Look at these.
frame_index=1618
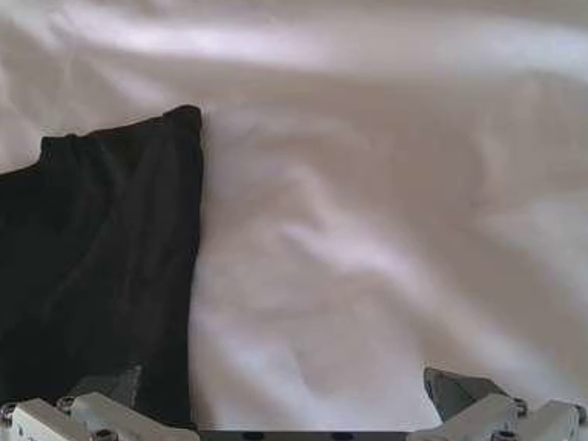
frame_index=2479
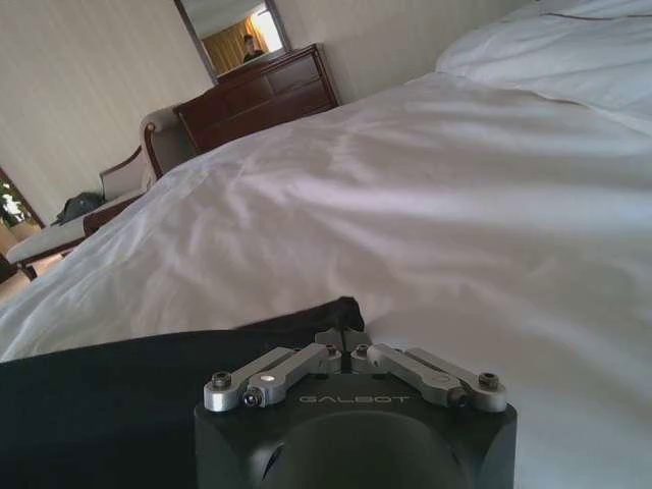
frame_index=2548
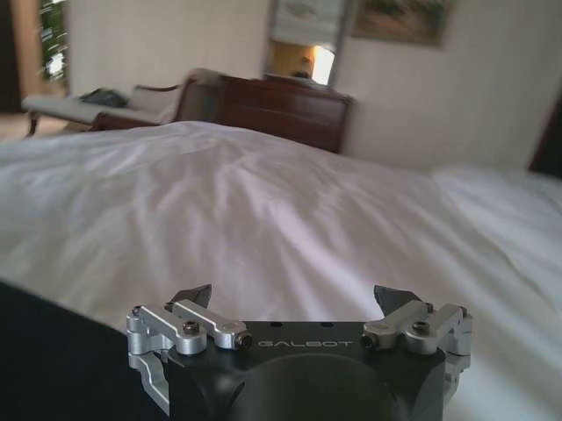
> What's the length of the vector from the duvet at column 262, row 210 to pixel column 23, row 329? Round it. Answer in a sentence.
The straight-line distance between the duvet at column 262, row 210 and pixel column 23, row 329 is 0.38 metres.
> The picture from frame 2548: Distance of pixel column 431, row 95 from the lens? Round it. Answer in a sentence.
Pixel column 431, row 95 appears at a camera distance of 2.99 metres.
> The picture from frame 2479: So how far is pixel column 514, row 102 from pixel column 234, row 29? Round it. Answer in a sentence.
Going straight from pixel column 514, row 102 to pixel column 234, row 29 covers 3.04 metres.
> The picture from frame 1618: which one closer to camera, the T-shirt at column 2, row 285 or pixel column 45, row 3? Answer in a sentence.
Of the two, the T-shirt at column 2, row 285 and pixel column 45, row 3, the one nearest the camera is the T-shirt at column 2, row 285.
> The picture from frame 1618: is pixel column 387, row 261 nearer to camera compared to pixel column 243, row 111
yes
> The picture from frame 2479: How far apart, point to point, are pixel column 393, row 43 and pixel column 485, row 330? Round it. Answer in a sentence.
The distance of pixel column 393, row 43 from pixel column 485, row 330 is about 3.29 metres.
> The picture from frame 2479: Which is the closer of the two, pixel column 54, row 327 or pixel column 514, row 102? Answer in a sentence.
Of pixel column 54, row 327 and pixel column 514, row 102, nearest the camera position is pixel column 54, row 327.
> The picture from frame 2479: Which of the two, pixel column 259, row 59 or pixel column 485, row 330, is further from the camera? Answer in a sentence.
Depth comparison of pixel column 259, row 59 and pixel column 485, row 330: the farther is pixel column 259, row 59.
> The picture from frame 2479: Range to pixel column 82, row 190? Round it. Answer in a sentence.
The range from the camera to pixel column 82, row 190 is 3.83 metres.
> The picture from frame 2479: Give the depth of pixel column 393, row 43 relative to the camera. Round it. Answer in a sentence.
Pixel column 393, row 43 appears at a camera distance of 3.05 metres.
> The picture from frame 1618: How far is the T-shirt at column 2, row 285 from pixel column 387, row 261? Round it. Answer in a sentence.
In the real scene, the T-shirt at column 2, row 285 and pixel column 387, row 261 are separated by 0.27 metres, point to point.
